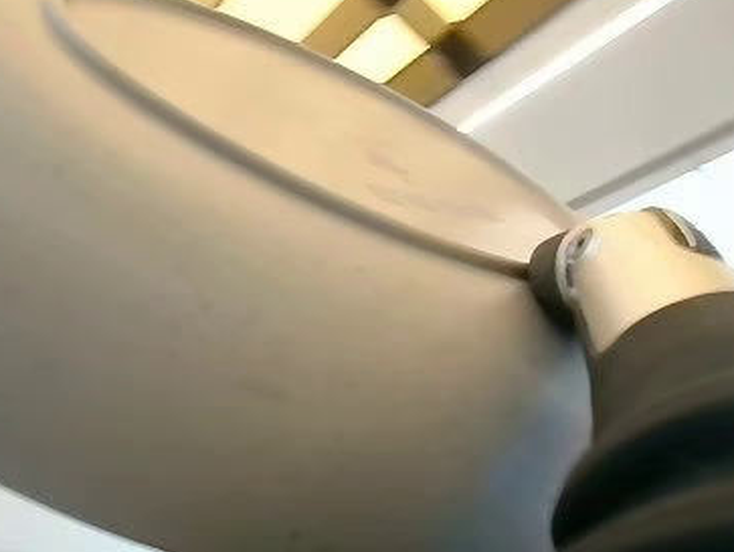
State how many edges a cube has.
Twelve edges

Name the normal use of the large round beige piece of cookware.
Cooking or frying food

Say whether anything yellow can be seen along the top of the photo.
Yes, there are bright yellow patches along the top.

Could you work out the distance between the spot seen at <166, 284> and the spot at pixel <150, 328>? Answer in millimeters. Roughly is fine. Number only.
6

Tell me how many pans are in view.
There is one pan in view.

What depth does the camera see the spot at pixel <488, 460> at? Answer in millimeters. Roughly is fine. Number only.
90

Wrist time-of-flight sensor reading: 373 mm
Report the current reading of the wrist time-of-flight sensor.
373 mm

